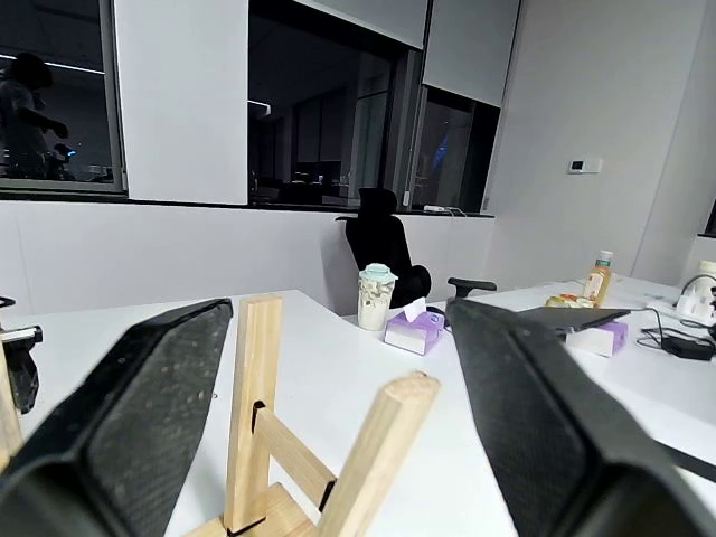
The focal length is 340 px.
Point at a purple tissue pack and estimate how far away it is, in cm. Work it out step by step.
Location: (416, 336)
Edges: (390, 321), (438, 337)
Apparent size = √((438 − 390)² + (337 − 321)²) = 51 px
True size ≈ 11.2 cm
Distance from the camera = focal length × true size / apparent size = 340 × 11.2 / 51 = 74.7 cm
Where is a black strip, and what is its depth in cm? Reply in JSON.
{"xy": [702, 469], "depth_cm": 45.6}
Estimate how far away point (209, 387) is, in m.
0.085
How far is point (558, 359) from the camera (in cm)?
6.3
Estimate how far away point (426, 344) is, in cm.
72.2
